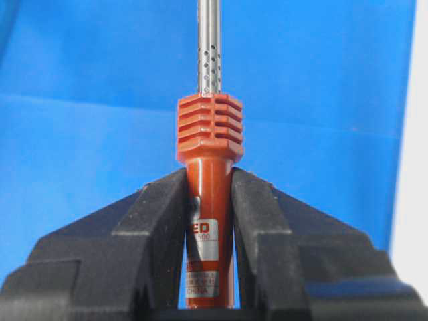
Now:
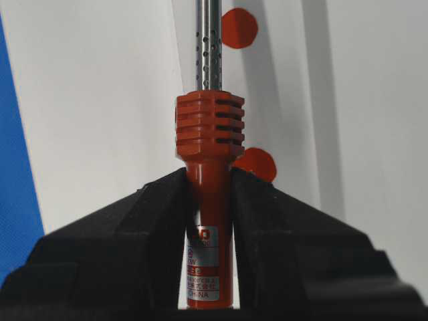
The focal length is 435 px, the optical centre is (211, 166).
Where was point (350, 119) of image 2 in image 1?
out of view
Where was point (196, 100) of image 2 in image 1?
moved
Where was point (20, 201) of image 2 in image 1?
[387, 71]
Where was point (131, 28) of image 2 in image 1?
out of view
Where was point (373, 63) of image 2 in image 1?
out of view
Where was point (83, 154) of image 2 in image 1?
out of view
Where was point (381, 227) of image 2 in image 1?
out of view
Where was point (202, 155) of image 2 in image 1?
moved
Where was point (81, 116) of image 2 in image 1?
out of view
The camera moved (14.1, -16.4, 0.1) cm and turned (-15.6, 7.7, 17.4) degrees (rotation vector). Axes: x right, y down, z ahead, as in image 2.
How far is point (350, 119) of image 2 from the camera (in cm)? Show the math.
Match in image 1: out of view, so can't triangulate
Estimated depth ~ 20.8 cm
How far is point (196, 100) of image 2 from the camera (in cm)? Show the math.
Match in image 1: it moved, so can't triangulate
Estimated depth ~ 14.7 cm
